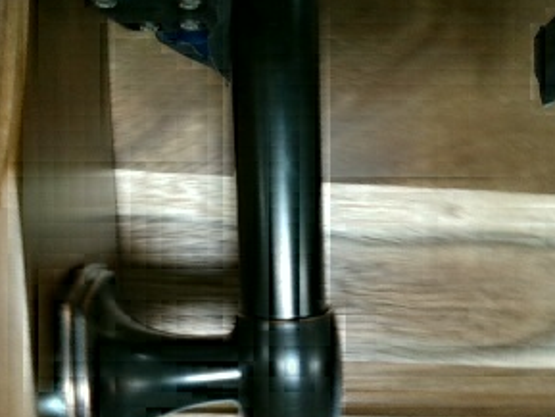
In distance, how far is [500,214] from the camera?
21.3 centimetres

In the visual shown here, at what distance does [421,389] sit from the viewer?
21.7cm

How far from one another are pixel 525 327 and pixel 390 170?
77mm

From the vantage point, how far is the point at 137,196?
7.91 inches

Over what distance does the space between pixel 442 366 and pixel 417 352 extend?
1.1cm

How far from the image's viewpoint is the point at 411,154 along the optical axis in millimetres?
209

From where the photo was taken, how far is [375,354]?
8.44 inches

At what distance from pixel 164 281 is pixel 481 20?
0.14 meters

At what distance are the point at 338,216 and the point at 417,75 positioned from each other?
5.6 cm

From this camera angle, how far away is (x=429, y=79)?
0.678 ft

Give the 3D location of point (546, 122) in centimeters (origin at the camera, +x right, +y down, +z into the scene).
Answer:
(9.5, -3.1, 21.2)

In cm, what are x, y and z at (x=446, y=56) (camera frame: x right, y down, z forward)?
(5.9, -5.3, 20.7)

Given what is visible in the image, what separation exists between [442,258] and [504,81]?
6.6cm

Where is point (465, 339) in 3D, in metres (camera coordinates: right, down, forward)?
(0.068, 0.047, 0.217)

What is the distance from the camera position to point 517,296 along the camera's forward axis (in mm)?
217

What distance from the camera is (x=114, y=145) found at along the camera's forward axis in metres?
0.20

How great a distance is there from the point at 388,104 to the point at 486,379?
106 millimetres

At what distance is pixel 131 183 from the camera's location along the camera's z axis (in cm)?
20.0
